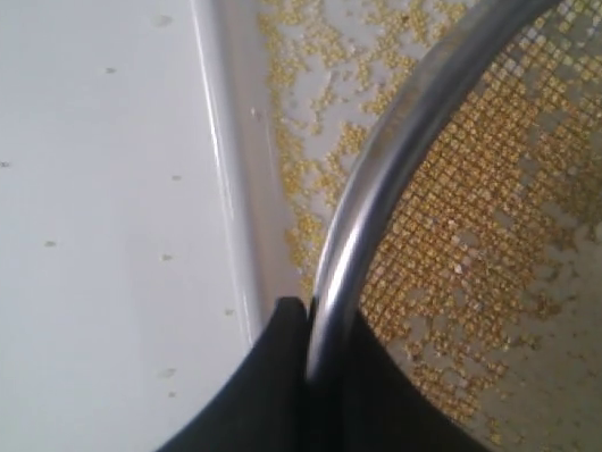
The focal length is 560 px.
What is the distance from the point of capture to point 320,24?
174 millimetres

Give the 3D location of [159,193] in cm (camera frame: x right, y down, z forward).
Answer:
(-4.5, -1.0, 17.7)

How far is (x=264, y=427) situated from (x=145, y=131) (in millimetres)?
123

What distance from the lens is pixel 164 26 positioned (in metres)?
0.17

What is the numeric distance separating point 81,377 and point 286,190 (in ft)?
0.29

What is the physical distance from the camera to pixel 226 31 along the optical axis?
168 millimetres

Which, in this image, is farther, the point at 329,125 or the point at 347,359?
the point at 329,125

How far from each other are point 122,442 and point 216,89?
0.381 ft

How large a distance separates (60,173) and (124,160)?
0.062 ft

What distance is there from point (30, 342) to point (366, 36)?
14.2 centimetres

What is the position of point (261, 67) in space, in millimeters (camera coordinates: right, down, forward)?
(-12, -50, 173)

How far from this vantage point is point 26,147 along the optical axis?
6.68 inches

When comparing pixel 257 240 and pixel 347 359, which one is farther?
pixel 257 240

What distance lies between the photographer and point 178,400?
187mm

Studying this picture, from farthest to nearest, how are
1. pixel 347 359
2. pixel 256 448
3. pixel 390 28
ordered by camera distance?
1. pixel 390 28
2. pixel 347 359
3. pixel 256 448

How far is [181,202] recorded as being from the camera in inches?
7.02

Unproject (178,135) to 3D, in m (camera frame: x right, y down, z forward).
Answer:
(-0.038, -0.028, 0.175)

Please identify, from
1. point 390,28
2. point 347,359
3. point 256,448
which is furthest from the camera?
point 390,28

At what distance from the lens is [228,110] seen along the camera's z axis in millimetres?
171

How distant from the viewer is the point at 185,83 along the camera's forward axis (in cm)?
17.4

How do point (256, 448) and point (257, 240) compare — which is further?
point (257, 240)

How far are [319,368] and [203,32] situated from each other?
0.12 metres

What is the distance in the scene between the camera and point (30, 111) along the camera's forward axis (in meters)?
0.17
